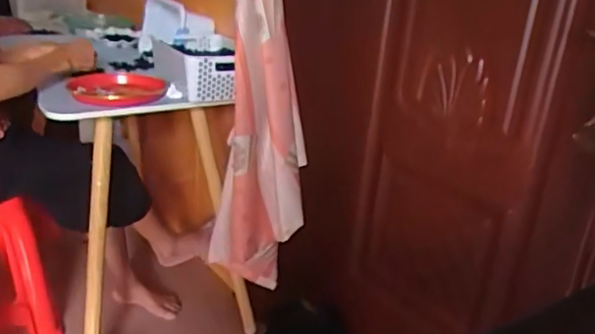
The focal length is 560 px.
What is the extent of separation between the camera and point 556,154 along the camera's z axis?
41.57 inches

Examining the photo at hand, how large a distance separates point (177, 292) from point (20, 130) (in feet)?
2.228

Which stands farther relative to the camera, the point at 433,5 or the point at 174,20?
the point at 174,20

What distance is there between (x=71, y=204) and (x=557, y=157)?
3.878 ft

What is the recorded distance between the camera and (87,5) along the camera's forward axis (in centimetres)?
210.6

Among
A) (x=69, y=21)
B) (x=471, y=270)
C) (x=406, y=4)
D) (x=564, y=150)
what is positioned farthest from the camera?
(x=69, y=21)

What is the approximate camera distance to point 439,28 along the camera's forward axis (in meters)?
1.343

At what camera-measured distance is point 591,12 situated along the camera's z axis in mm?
923

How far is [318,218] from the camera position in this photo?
1.550 m

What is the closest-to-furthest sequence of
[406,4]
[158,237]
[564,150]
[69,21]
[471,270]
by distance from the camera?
[564,150] → [406,4] → [471,270] → [158,237] → [69,21]

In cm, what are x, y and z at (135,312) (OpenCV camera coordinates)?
(-49.1, 44.1, 171.6)

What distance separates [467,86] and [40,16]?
171.1 centimetres

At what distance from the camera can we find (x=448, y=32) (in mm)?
1343

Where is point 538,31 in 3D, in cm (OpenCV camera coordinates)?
(44.0, -24.6, 99.3)

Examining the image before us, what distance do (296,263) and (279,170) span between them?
340mm

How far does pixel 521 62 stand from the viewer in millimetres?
1048

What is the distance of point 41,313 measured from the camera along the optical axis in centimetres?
154.5

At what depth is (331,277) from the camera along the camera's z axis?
1621 mm

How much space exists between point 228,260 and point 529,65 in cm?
91.8

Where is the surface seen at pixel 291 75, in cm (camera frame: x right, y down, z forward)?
(-1.6, -23.0, 139.2)

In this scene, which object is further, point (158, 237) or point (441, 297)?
point (158, 237)

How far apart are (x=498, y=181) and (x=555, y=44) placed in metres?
0.333
